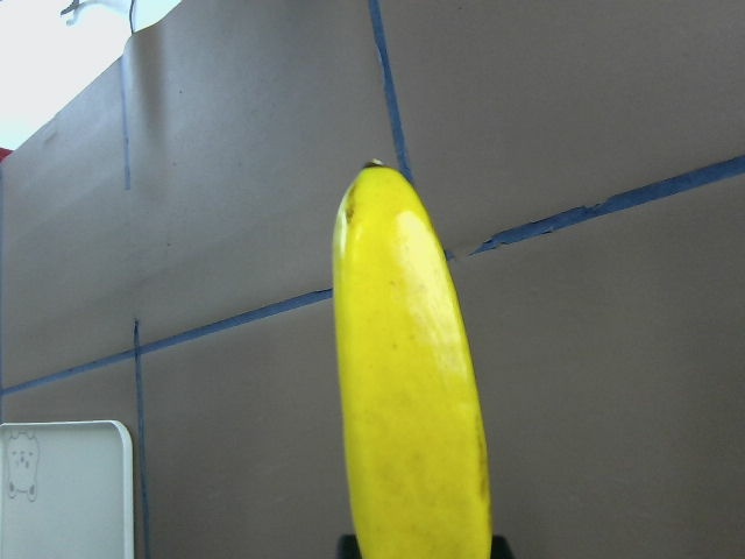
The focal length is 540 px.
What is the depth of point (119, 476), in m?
0.630
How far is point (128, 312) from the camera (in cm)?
65.4
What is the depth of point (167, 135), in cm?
63.9
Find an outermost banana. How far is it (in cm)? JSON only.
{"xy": [414, 447], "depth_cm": 11.9}
